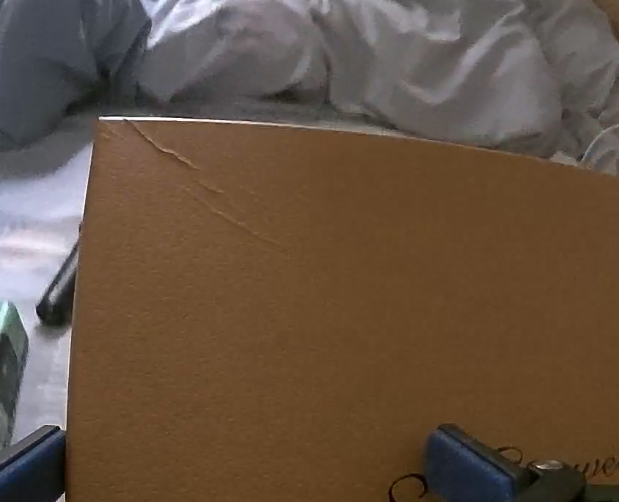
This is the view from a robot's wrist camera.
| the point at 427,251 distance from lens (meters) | 0.174 |
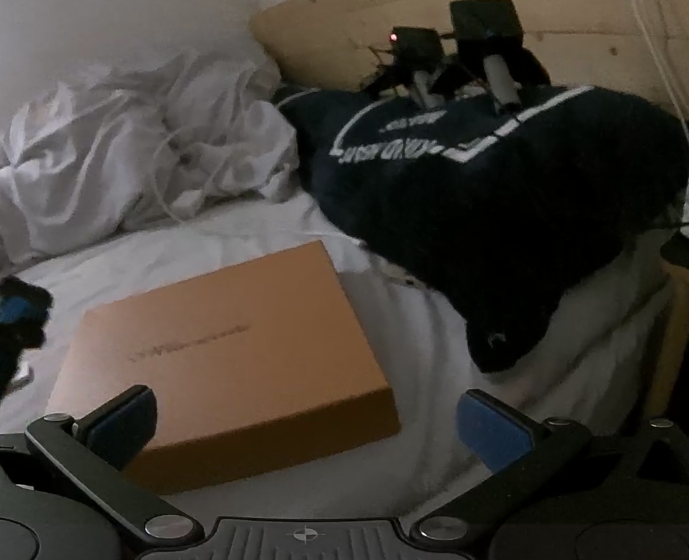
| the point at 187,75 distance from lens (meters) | 1.086 |
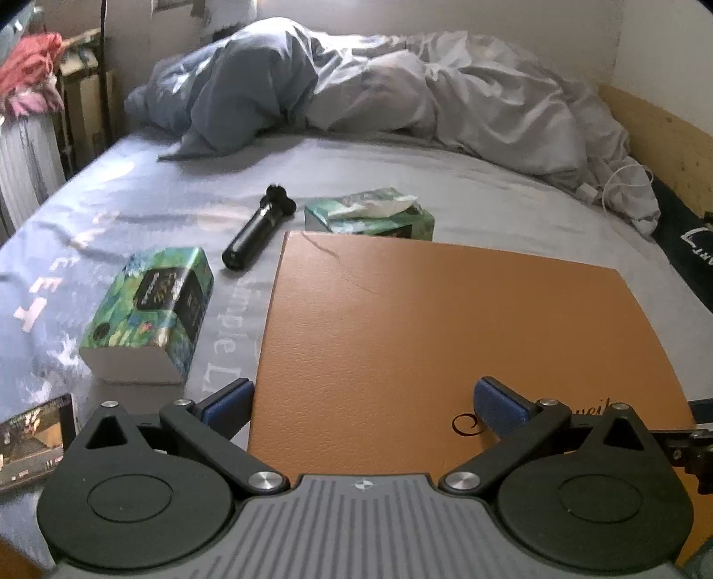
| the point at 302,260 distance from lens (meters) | 0.186 |
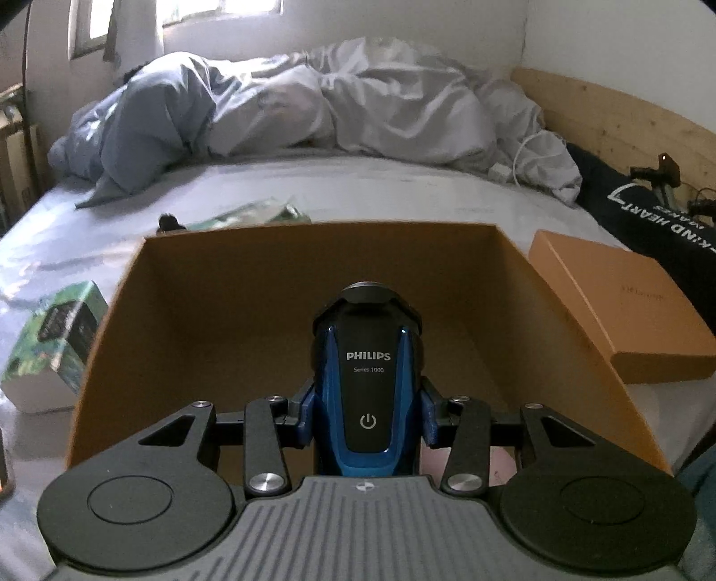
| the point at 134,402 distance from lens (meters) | 0.155 |
